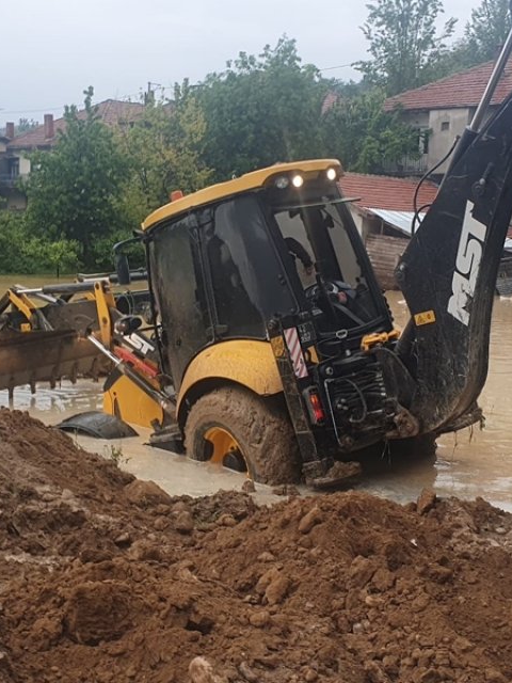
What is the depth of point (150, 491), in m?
6.164
